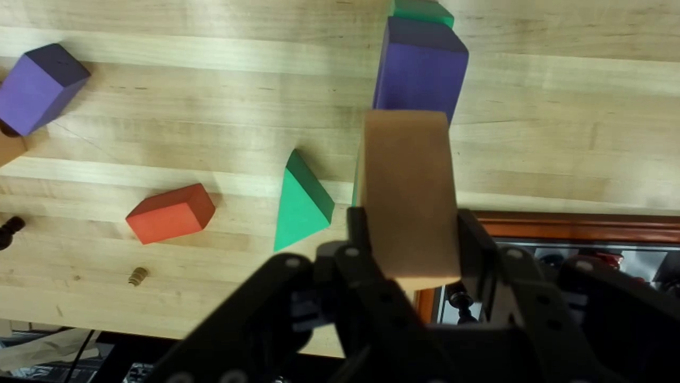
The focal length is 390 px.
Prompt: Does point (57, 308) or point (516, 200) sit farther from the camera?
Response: point (57, 308)

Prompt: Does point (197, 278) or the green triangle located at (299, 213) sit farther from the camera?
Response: point (197, 278)

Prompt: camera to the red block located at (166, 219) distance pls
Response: about 38.9 centimeters

